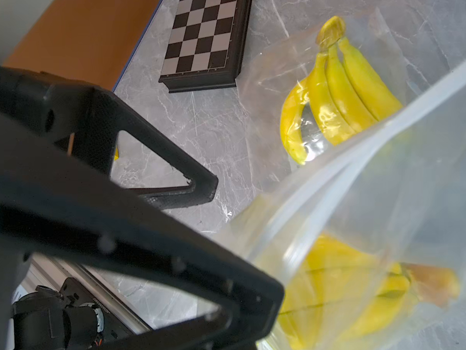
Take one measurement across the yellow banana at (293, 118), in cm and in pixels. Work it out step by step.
Actual size ≈ 11.4 cm
Edge pixels: (293, 159), (294, 88)
Size in pixels = √((294 − 293)² + (159 − 88)²) = 71 px
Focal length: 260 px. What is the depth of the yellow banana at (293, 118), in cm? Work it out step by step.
Depth = focal length × actual size ÷ size in pixels = 260 × 11.4 ÷ 71 = 41.7 cm
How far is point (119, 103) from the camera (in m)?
0.136
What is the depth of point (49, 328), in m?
0.352
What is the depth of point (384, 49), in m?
0.413
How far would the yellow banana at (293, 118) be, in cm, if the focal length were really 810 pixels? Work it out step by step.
Depth = focal length × actual size ÷ size in pixels = 810 × 11.4 ÷ 71 = 130.1 cm
